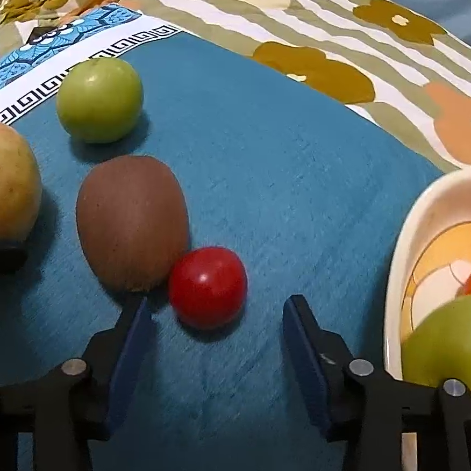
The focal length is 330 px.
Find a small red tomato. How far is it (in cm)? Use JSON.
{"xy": [209, 279], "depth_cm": 11.7}
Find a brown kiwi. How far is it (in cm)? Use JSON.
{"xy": [131, 208], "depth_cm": 12.4}
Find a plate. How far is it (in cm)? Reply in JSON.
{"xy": [436, 255], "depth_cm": 14.2}
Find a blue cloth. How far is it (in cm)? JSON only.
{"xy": [218, 461], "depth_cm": 10.2}
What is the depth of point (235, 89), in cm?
22.4
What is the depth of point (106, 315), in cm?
13.5
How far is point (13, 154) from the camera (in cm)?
12.2
